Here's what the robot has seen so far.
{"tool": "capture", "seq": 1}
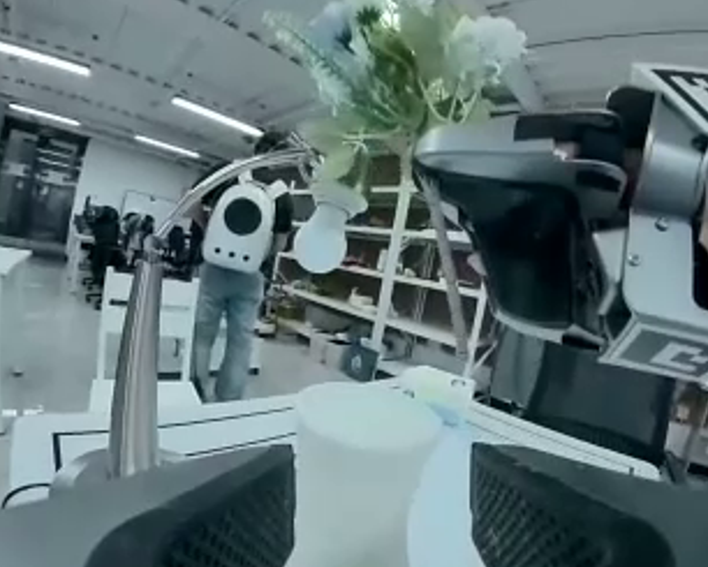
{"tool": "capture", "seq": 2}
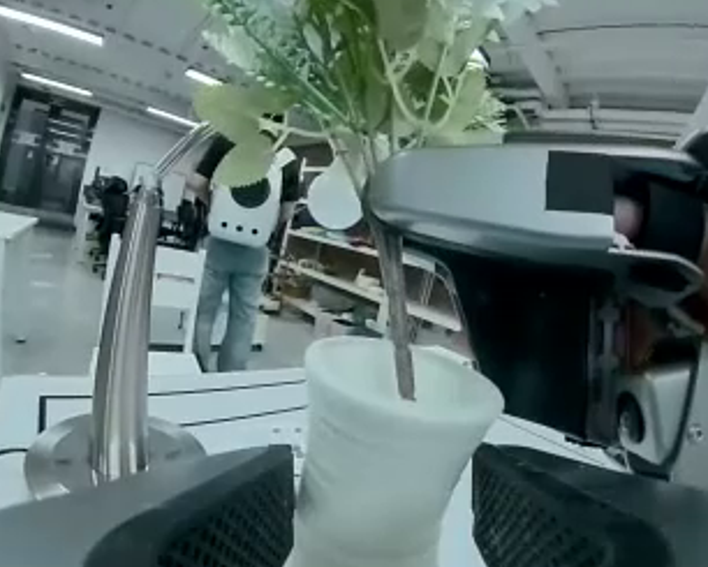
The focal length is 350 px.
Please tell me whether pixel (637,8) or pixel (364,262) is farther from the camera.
pixel (364,262)
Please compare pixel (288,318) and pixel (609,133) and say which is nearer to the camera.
pixel (609,133)
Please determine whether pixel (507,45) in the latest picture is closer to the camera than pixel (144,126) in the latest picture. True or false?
true
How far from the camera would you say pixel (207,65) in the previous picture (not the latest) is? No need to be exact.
approx. 3311 millimetres
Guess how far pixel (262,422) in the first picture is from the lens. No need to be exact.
approx. 513 millimetres
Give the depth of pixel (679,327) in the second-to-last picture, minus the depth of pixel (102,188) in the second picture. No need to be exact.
-3527 millimetres
